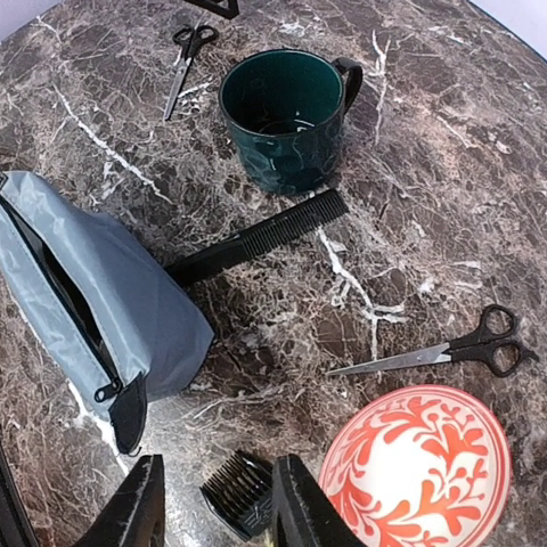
Input: To put the comb where the plate at pixel x=416, y=467 is, should it go right or left in the photo?
Output: Right.
Input: The plate at pixel x=416, y=467 stays where it is. Does the clipper need to be moved left or right to reach it?
Output: Right.
Input: Picture-wise, does getting the clipper to the comb require moving it down or up?
Output: Up.
Input: The comb is the goal: which vertical direction on screen gets the plate at pixel x=416, y=467 there?
Output: Up.
